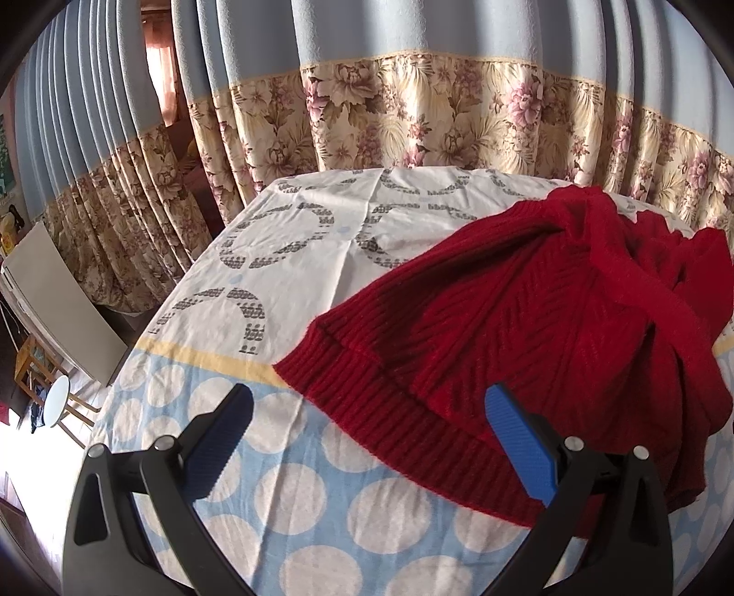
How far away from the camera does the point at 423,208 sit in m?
0.37

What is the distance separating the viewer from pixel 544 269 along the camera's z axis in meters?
0.25

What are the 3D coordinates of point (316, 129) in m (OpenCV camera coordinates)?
(-0.124, -0.415, 0.586)

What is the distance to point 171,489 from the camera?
0.146 feet

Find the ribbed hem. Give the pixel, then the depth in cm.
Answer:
(399, 413), 15.7 cm

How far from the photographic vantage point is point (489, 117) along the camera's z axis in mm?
519

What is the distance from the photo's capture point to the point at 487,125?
0.54m

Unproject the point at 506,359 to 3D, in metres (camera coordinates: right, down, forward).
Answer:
(0.099, 0.041, 0.182)

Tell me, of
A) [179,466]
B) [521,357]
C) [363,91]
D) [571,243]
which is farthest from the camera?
[363,91]

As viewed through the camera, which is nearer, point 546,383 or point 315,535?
point 315,535

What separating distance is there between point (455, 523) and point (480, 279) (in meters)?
0.20

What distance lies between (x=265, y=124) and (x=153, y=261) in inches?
34.93

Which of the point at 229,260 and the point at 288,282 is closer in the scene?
the point at 288,282

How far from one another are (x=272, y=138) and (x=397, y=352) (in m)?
0.68

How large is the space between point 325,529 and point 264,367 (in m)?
0.13

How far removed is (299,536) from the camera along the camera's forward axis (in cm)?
11.7

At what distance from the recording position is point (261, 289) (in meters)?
0.28

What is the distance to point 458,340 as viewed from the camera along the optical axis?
196 mm
